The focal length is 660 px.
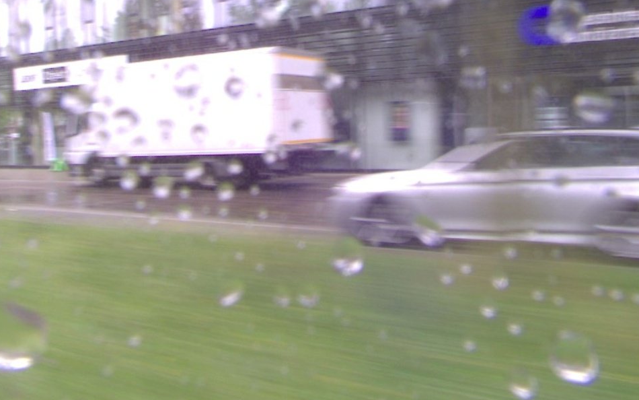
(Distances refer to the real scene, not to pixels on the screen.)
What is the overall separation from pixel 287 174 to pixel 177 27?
36.4 feet

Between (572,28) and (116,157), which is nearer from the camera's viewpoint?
(572,28)

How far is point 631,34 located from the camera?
16.3 m

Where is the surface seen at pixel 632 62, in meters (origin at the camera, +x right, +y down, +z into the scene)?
(8.00, -3.39, 16.95)

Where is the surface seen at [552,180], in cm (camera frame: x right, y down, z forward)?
(261, -22, 749)

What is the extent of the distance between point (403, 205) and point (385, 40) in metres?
13.4

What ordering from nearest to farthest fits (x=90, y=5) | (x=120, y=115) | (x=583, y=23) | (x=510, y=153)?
(x=510, y=153) → (x=583, y=23) → (x=120, y=115) → (x=90, y=5)

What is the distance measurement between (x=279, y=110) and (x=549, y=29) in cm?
742

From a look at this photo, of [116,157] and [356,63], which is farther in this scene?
[356,63]

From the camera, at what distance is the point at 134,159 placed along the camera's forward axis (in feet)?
64.1

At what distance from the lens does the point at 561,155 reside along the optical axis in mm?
7430

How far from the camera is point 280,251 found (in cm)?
671

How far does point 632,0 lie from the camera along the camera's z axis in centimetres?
1633

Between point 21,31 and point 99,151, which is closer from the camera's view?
point 99,151

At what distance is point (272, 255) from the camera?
6.53 metres

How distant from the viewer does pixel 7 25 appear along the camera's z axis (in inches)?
1200

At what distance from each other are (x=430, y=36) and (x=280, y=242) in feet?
46.3

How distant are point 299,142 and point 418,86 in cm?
516

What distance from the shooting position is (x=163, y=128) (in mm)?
17890

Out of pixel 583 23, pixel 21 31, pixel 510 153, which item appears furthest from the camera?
pixel 21 31

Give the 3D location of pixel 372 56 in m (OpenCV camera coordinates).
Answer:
(1.64, -4.26, 20.18)

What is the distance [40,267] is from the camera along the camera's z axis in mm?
6986

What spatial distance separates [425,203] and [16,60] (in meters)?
26.6
